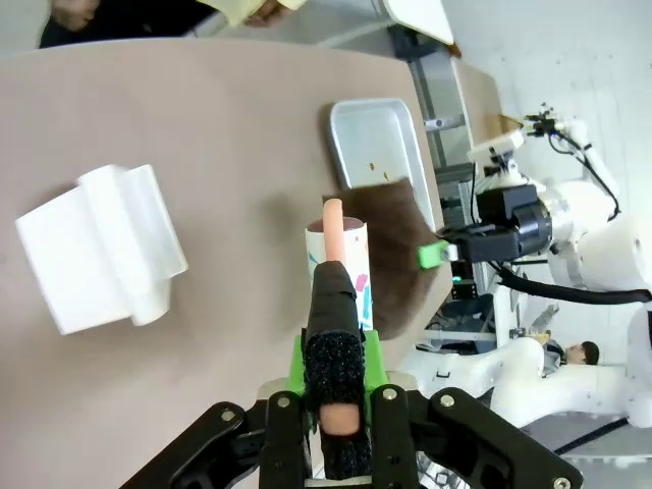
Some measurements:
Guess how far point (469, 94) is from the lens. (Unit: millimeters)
1802 millimeters from the camera.
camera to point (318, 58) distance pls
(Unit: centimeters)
53.7 centimeters.
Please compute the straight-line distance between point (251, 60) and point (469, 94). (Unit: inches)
Close to 69.4 inches.
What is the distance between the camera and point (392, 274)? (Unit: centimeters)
38.3 centimeters, roughly.
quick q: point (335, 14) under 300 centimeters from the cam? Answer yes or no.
yes
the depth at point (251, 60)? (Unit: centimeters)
About 42.2 centimeters from the camera.
